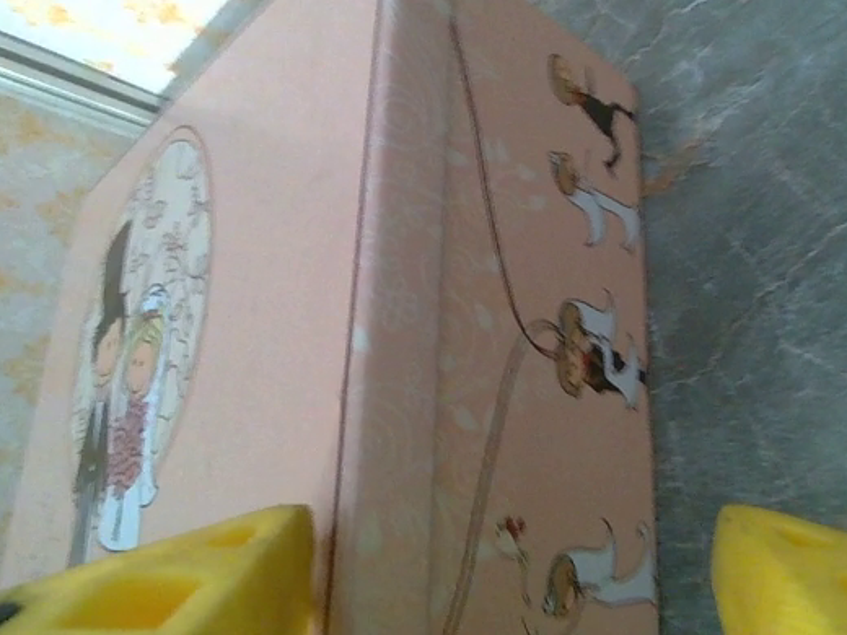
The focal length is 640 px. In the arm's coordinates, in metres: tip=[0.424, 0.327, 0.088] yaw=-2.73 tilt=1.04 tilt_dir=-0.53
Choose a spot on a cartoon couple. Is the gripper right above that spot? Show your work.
Cartoon couple: pixel (129, 344)
Spot straight below the gripper: (734, 526)
Error right in the image ~ -0.122 m
Error up in the image ~ 0.047 m
Image right, in the arm's axes = (cos(yaw), sin(yaw)) = (cos(-2.73), sin(-2.73)) = (-0.916, -0.400)
Image up, in the arm's axes = (-sin(yaw), cos(yaw)) = (0.400, -0.916)
Move = error right * image right + error up * image up = -0.122 * (-0.916, -0.400) + 0.047 * (0.400, -0.916) = (0.131, 0.006) m
Target = tip + move = (0.424, 0.327) + (0.131, 0.006) = (0.555, 0.333) m
Distance to move = sqrt(0.131**2 + 0.006**2) = 0.131 m
Lined up (within 0.02 m)? 0.131 >= 0.02, so no
